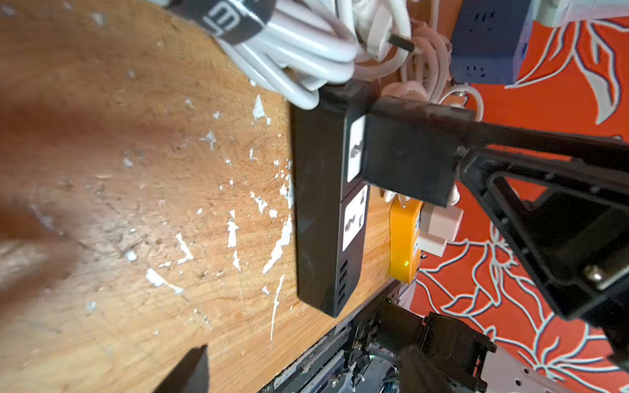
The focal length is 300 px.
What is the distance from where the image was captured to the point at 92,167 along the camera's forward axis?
0.301 ft

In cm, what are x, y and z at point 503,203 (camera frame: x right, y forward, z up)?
(9.6, 15.8, -0.3)

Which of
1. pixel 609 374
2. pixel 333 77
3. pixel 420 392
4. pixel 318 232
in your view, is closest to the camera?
pixel 420 392

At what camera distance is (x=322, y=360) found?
333 millimetres

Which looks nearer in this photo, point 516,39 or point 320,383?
point 516,39

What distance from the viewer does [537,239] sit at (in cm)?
14.9

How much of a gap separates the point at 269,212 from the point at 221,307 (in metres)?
0.056

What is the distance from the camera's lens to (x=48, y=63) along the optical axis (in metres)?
0.076

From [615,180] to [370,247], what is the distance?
239 mm

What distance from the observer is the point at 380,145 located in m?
0.170

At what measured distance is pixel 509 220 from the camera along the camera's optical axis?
15.9cm

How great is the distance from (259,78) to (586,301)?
171 mm

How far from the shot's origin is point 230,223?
0.151 metres

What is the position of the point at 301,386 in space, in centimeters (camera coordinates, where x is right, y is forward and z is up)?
(-1.3, 31.1, -18.2)

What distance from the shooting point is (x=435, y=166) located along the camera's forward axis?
0.527ft

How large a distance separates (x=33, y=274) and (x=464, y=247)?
72.1cm

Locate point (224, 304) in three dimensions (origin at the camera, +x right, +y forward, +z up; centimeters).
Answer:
(-5.0, 16.4, -5.5)

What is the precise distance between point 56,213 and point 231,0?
7.8cm

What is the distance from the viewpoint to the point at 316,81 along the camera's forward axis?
0.125m

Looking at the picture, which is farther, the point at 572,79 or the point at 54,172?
the point at 572,79

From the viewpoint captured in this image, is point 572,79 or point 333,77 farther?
point 572,79

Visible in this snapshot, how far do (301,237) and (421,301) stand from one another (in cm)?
62.6

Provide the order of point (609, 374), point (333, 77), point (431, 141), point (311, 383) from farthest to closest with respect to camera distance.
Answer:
point (609, 374), point (311, 383), point (431, 141), point (333, 77)
